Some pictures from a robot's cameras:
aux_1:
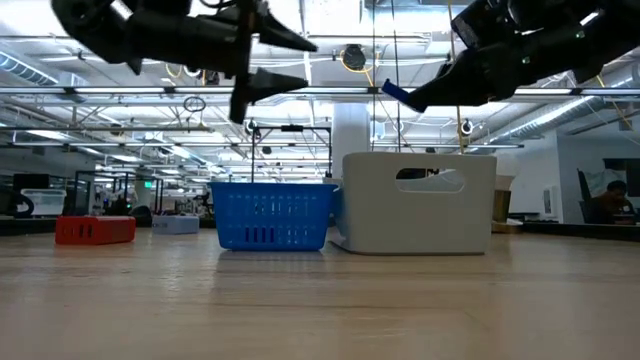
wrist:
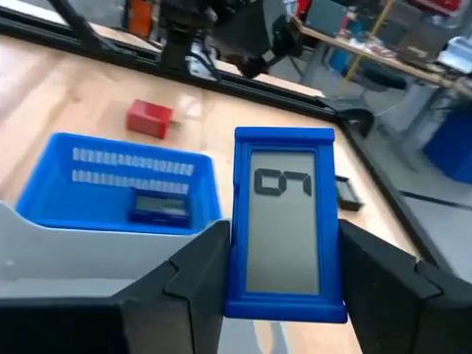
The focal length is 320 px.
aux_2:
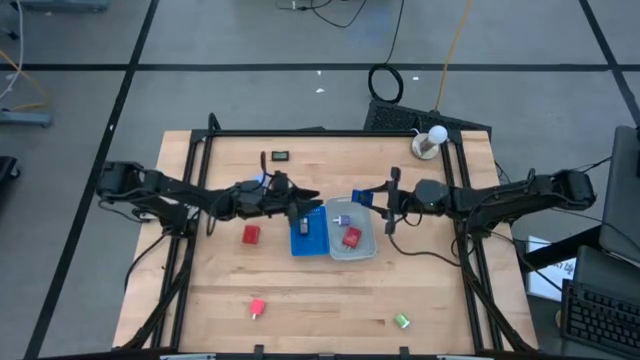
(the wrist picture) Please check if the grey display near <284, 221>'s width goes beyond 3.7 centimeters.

No

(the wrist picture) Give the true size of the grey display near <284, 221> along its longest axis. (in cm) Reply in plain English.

Estimated 4.3 centimeters.

